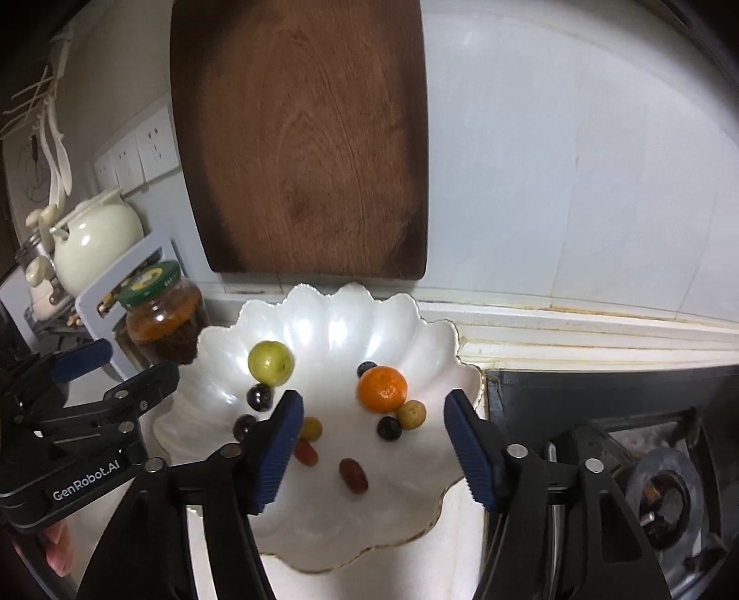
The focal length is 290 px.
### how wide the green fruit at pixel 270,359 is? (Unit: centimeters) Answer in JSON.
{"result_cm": 4.9}

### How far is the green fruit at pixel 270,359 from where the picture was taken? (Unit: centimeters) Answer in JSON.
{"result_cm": 26.7}

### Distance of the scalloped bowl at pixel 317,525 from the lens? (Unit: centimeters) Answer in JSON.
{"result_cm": 17.4}

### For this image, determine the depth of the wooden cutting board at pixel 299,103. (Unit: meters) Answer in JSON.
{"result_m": 0.185}

